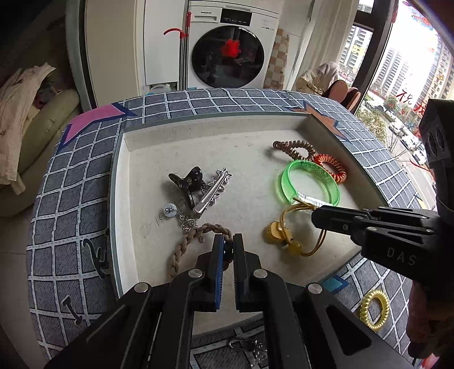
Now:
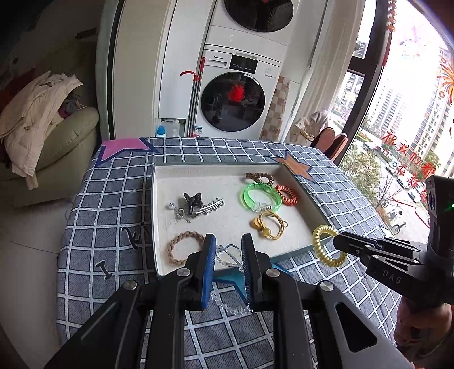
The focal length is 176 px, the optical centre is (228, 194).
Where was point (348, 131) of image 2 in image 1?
[359, 86]
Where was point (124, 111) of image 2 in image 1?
[105, 84]
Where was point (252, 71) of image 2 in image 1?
[247, 24]
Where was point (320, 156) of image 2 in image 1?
[341, 109]
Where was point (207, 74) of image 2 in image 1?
[195, 31]
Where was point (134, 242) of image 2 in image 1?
[100, 266]
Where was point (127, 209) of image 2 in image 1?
[89, 208]
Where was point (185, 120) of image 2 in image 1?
[176, 82]
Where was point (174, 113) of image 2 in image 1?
[162, 76]
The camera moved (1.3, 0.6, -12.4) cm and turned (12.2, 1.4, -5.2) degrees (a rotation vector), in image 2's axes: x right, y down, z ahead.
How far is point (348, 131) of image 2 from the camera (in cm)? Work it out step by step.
Same point in image 1: (359, 86)
Lens distortion: too large to triangulate
Estimated depth ~ 104.8 cm
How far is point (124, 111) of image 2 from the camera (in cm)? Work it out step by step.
Same point in image 1: (105, 84)
Lens distortion: too large to triangulate
Estimated depth ~ 81.9 cm
